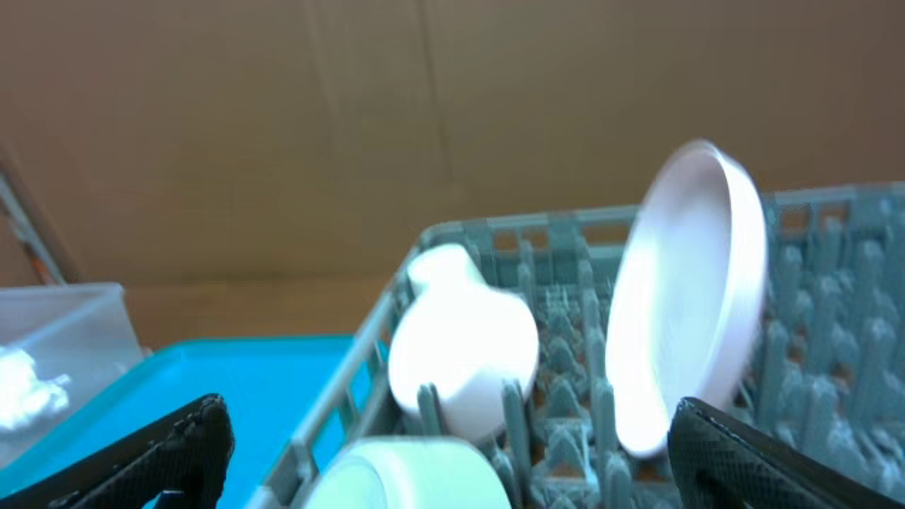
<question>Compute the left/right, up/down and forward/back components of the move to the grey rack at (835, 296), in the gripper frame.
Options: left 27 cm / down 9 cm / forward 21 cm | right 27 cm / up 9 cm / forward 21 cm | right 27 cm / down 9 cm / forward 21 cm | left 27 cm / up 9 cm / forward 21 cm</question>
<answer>right 27 cm / down 9 cm / forward 21 cm</answer>
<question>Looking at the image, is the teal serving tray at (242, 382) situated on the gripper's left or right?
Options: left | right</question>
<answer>left</answer>
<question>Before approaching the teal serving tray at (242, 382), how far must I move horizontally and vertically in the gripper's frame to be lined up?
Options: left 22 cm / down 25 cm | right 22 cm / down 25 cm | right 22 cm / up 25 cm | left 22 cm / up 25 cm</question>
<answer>left 22 cm / down 25 cm</answer>
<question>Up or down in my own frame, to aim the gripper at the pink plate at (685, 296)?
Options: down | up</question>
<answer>down</answer>
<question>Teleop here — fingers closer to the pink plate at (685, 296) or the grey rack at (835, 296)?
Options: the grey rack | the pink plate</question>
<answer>the pink plate</answer>
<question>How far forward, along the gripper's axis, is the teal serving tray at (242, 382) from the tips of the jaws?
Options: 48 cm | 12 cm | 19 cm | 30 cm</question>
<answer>30 cm</answer>
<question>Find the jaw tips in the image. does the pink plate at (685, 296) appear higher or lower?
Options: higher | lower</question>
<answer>higher</answer>
